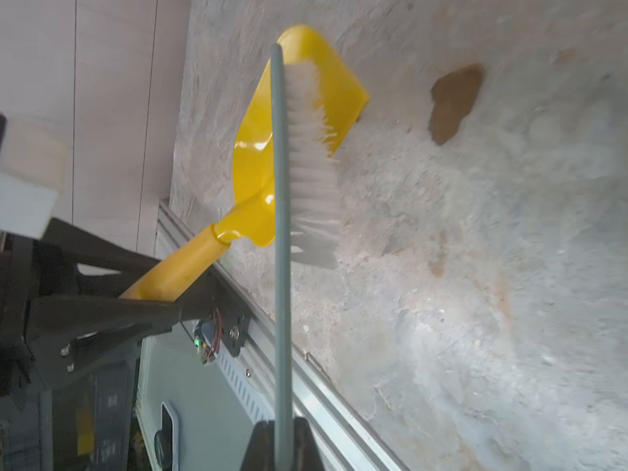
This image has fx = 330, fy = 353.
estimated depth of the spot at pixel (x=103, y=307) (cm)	18
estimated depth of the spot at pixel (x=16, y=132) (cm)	12
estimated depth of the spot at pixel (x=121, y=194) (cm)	64
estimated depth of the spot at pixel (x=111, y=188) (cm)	63
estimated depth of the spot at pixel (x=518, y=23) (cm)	20
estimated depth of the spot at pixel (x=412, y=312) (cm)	25
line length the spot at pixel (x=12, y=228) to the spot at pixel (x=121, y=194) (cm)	60
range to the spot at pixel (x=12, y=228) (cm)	12
